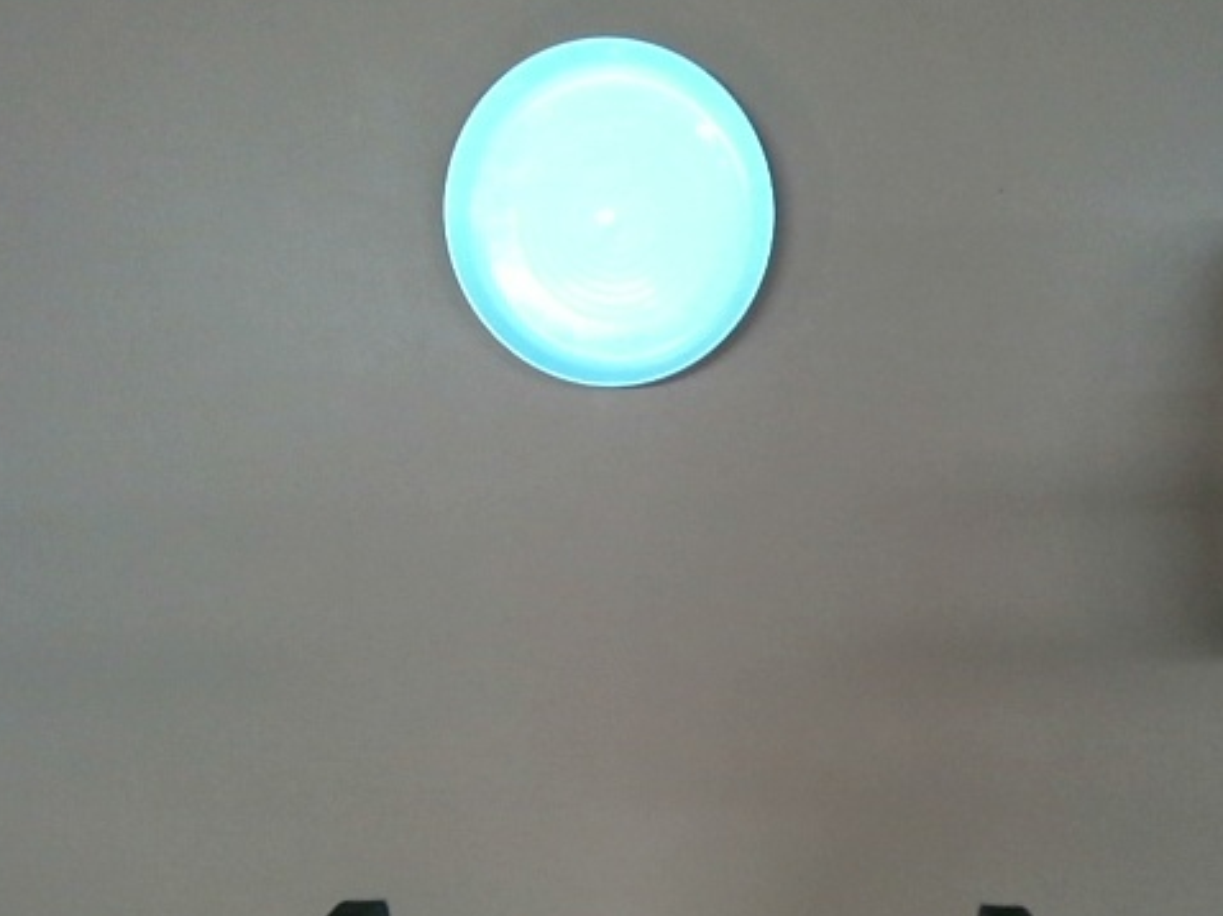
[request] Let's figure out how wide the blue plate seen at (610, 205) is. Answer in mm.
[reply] 185 mm
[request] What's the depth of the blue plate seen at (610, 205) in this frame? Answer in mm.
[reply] 562 mm
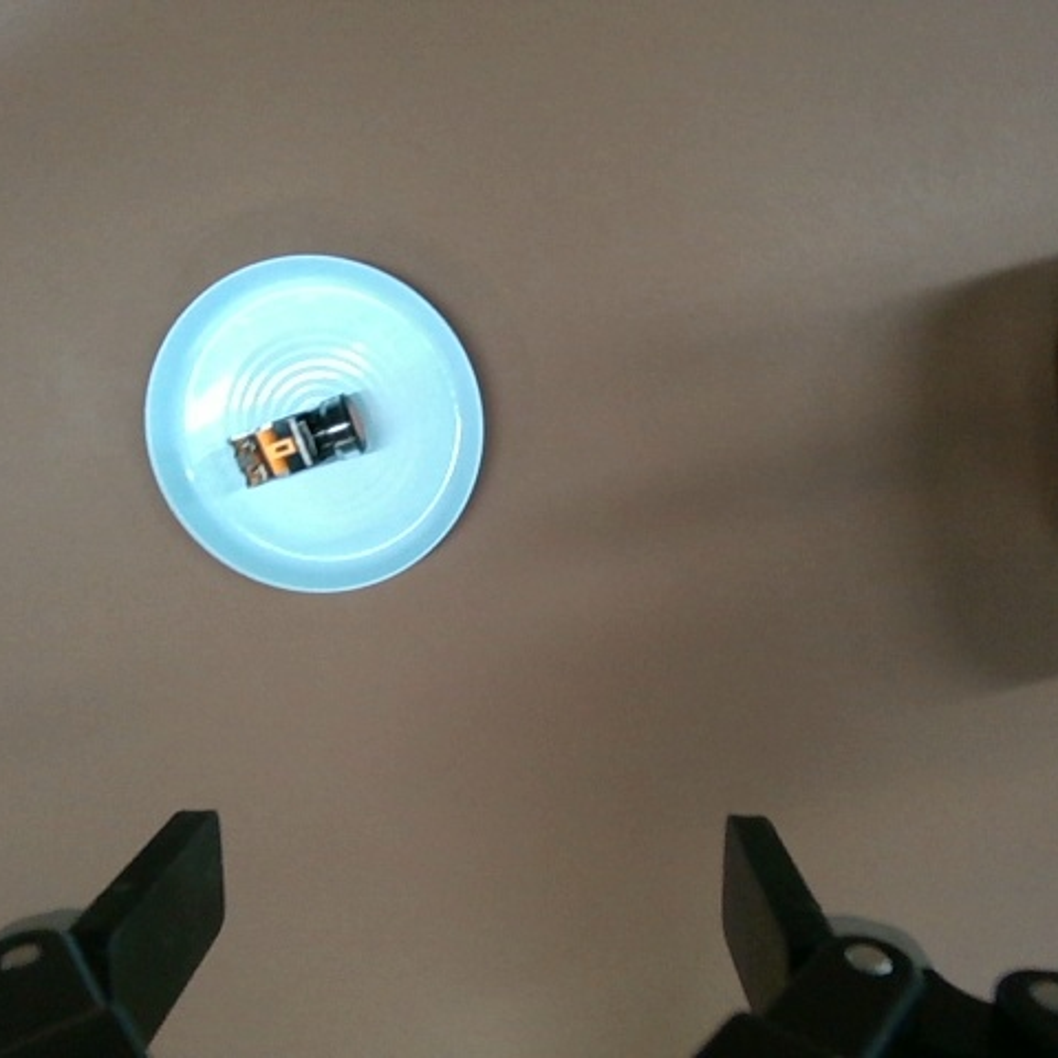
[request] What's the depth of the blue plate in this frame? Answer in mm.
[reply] 474 mm
